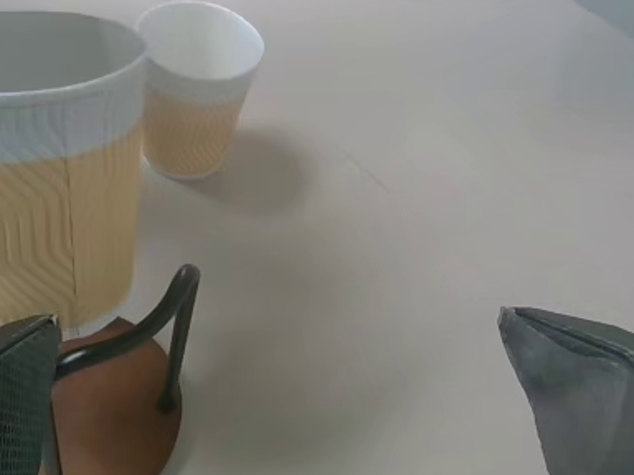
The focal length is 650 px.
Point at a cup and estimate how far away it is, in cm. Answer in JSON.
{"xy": [203, 51], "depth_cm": 38.2}
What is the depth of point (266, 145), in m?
0.44
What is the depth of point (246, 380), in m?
0.33
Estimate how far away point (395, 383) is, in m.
0.34
